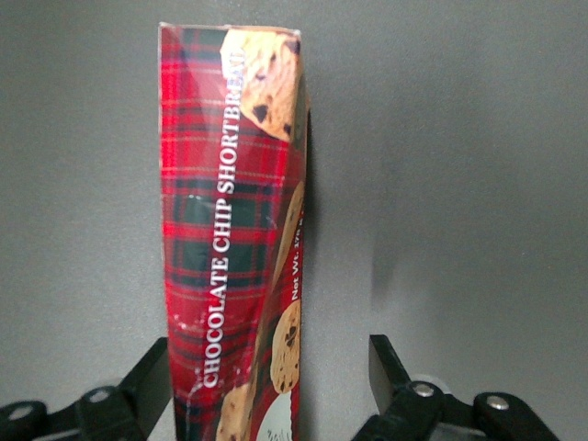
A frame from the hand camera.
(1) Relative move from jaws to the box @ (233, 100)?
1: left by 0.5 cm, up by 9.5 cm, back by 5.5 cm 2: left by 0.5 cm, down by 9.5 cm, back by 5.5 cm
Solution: 1
